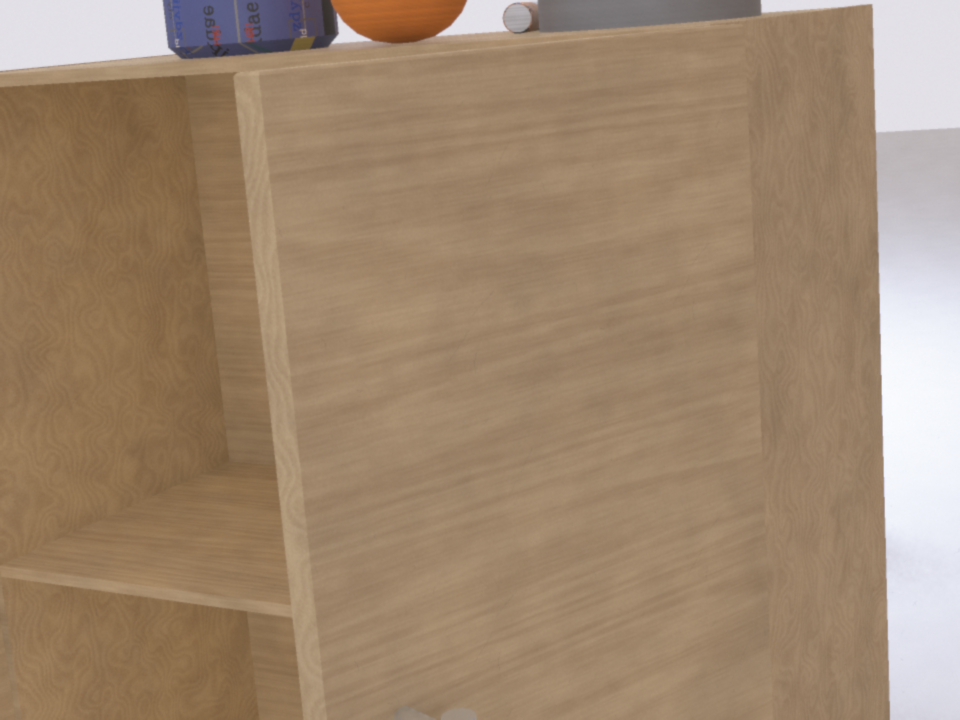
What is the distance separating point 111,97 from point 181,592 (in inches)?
11.85

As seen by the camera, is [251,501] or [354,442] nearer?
[354,442]

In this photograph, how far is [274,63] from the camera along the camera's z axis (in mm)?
699

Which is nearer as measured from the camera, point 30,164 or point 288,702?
point 30,164

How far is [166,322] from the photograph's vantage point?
970 millimetres

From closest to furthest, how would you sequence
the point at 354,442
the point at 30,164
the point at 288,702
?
the point at 354,442 < the point at 30,164 < the point at 288,702

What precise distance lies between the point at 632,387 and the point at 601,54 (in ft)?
0.387

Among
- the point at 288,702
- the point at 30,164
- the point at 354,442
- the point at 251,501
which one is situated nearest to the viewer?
the point at 354,442

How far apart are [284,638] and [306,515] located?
1.884ft

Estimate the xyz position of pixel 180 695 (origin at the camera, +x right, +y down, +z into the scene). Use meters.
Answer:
(-0.187, 0.209, 0.994)

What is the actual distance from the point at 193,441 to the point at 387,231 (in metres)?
0.532

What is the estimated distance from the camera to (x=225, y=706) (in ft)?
3.394

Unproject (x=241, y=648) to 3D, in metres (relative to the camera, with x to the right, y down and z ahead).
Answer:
(-0.156, 0.189, 1.047)

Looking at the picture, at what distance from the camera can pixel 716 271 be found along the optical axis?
593mm

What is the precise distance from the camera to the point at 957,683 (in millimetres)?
1233

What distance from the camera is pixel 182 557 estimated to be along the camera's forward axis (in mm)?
847

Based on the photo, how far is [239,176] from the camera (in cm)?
97.3

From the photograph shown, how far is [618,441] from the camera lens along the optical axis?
57.0cm

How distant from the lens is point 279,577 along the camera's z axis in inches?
31.68

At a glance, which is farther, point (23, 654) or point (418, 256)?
point (23, 654)

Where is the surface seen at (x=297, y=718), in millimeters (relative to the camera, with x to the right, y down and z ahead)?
(-120, 236, 1050)

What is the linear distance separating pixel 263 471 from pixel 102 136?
23.0cm

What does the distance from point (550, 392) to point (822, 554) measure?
23.9 centimetres
